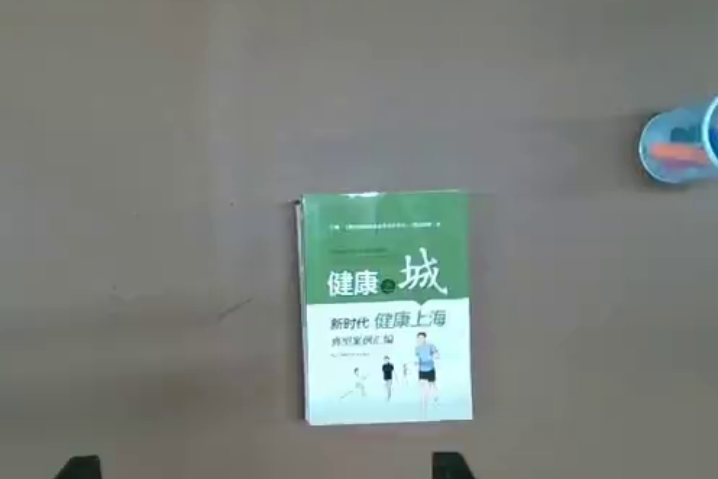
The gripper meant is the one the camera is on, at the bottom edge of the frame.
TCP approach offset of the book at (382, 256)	426 mm
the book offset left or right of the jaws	Right 89 mm
